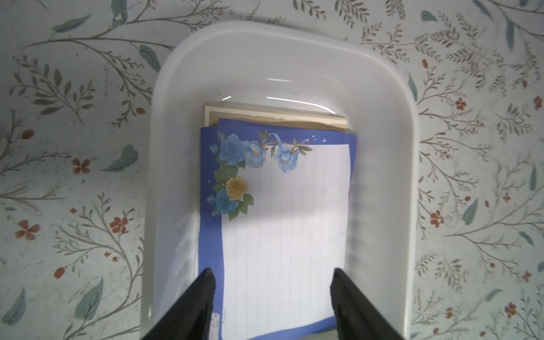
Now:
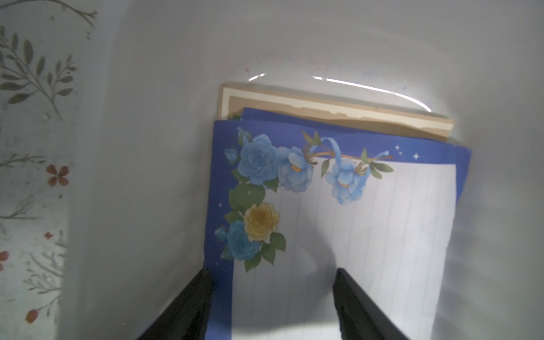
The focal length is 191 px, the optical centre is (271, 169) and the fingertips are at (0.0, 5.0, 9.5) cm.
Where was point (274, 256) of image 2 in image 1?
[247, 209]
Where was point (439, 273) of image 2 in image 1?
[346, 209]
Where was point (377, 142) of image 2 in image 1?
[303, 134]
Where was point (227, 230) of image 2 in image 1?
[215, 196]
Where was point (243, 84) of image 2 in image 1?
[218, 103]
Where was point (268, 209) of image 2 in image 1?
[241, 179]
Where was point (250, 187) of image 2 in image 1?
[228, 167]
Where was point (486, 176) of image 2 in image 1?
[367, 149]
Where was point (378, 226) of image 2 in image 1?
[308, 184]
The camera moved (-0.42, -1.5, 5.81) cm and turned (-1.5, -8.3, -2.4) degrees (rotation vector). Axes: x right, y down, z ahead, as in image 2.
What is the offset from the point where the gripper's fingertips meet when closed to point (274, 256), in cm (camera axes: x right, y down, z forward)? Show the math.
Match in image 1: (247, 209)
Lens distortion: small
Without the rotation = (247, 209) rotated by (1.5, 8.3, 2.4) degrees = (273, 203)
Parallax in y = 203 - 256 = -53 px
Pixels from centre = 203 - 169 = 34 px
Depth = (focal length * move down - pixels from centre * move ahead) / parallax = (191 * (-1.5) - 34 * 5.81) / (-53) = (-286.5 - 197.54) / (-53) = -484.04 / (-53) = 9.1 cm
Right of the camera: about 0.1 cm
Down from the camera: about 3.9 cm
From the fingertips = (right, down, depth) - fingertips = (0.1, 3.9, 9.1) - (0.0, 5.0, 9.5) = (0.1, -1.1, -0.4) cm
Between the fingers? maybe
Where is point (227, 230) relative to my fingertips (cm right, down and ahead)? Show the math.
Match in image 1: (215, 196)
Lens distortion: small
Without the rotation = (215, 196) rotated by (1.5, 8.3, 2.4) degrees = (243, 188)
Parallax in y = 188 - 230 = -42 px
Pixels from centre = 188 - 169 = 19 px
Depth = (focal length * move down - pixels from centre * move ahead) / parallax = (191 * (-1.5) - 19 * 5.81) / (-42) = (-286.5 - 110.39) / (-42) = -396.89 / (-42) = 9.4 cm
Right of the camera: about -2.2 cm
Down from the camera: about 2.8 cm
From the fingertips = (right, down, depth) - fingertips = (-2.2, 2.8, 9.4) - (0.0, 5.0, 9.5) = (-2.2, -2.2, -0.1) cm
Between the fingers? no
